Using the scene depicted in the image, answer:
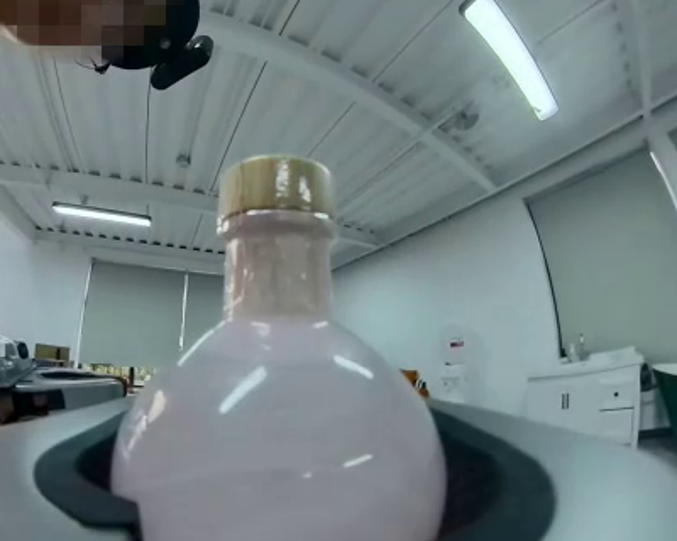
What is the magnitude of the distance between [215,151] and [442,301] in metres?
3.040

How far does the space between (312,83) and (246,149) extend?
816 mm

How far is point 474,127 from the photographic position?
2.048 meters

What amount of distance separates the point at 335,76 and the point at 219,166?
137.2 centimetres

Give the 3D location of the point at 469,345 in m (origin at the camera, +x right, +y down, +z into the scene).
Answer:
(1.534, 0.846, 2.833)

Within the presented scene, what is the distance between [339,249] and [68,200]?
414.6cm

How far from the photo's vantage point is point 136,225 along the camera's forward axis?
2.842m

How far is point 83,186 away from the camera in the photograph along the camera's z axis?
1.651 metres

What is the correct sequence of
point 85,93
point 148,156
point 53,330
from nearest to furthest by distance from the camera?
point 85,93
point 148,156
point 53,330

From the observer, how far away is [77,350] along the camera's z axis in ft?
8.059

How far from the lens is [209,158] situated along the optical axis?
195.6 centimetres

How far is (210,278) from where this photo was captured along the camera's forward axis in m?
4.181

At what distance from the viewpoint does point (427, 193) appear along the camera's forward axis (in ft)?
9.925

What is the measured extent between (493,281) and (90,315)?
5.620 meters

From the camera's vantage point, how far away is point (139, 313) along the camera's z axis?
3.289m

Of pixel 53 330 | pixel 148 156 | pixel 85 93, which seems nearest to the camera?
pixel 85 93

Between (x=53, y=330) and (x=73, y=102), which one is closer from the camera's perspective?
(x=73, y=102)

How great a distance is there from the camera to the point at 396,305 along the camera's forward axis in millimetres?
3734

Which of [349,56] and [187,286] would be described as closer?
[349,56]

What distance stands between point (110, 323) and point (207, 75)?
3.907m

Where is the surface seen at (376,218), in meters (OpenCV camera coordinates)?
(0.536, -0.710, 3.543)

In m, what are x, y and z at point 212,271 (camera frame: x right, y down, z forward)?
(-2.207, 0.011, 4.091)

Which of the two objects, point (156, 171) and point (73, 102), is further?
point (156, 171)
